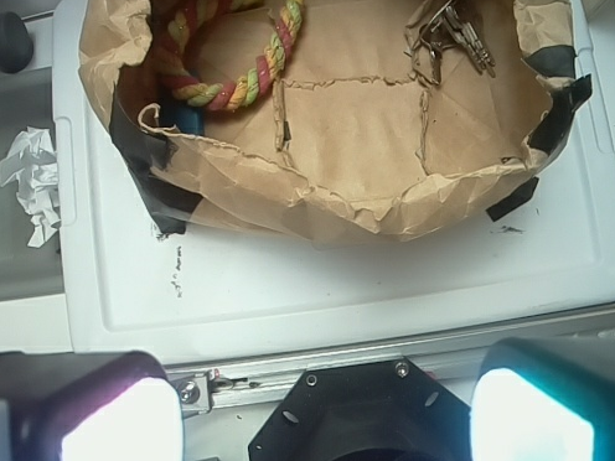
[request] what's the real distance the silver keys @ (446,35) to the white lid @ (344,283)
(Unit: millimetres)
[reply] 197 mm.
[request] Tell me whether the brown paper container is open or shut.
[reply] Open at the top
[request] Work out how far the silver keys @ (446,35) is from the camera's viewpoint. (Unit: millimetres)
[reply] 296 mm.
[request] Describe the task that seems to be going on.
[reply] The gripper seems to be picking items out of, or placing them into, a brown paper container.
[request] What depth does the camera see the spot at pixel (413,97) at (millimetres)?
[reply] 296 mm.
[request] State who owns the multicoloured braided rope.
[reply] The photo doesn't show who owns the rope, so I can't tell.
